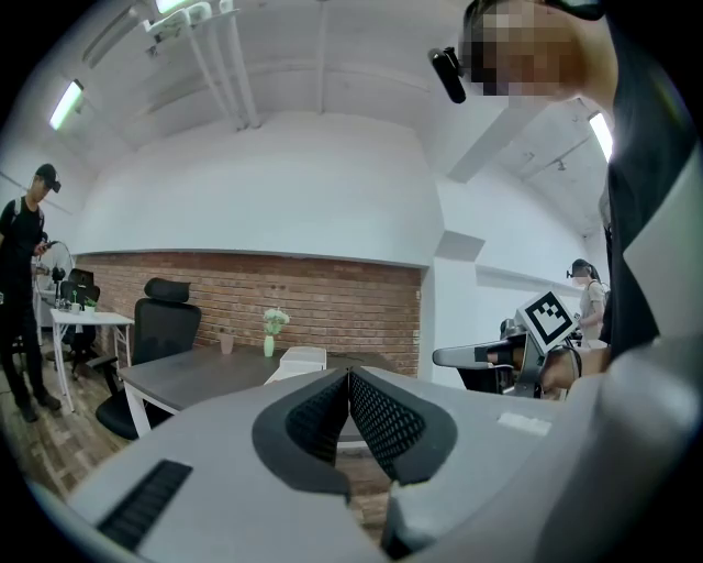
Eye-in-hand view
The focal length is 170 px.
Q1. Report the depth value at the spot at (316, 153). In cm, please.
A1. ~123.6 cm

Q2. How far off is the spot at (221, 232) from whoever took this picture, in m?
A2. ~1.030 m

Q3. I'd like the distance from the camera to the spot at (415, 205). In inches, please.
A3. ~49.9 in

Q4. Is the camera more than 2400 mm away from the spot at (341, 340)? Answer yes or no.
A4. No

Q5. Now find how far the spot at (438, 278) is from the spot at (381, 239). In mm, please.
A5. ~507 mm

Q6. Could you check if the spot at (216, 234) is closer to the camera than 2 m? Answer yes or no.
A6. Yes

